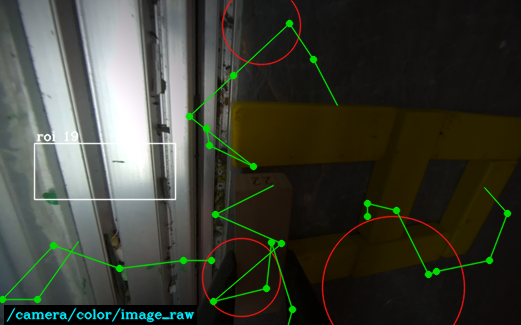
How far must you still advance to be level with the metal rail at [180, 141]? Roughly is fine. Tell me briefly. 28 mm or so.
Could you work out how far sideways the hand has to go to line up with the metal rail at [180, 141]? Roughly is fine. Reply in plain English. 42 mm left to line up with the metal rail at [180, 141].
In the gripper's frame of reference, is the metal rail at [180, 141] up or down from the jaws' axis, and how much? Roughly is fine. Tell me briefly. Approximately 52 mm up.
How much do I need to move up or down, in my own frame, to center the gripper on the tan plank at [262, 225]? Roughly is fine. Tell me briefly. 26 mm up relative to the gripper axis.
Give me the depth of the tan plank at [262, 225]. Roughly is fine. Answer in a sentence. That's 83 mm.
